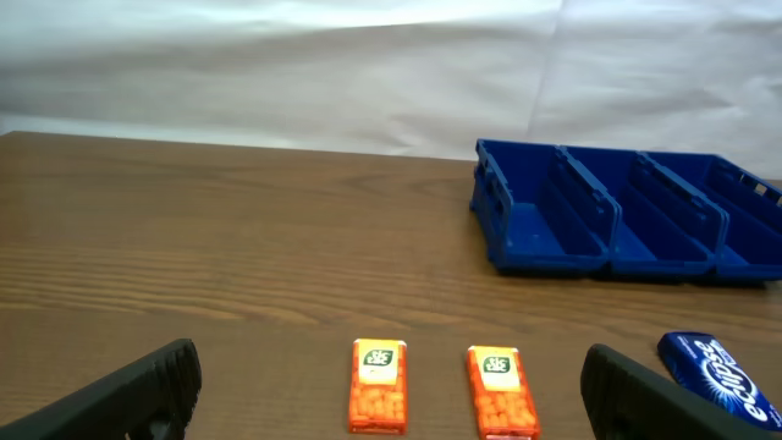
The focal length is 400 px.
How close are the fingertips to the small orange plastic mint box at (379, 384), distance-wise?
approximately 179 mm
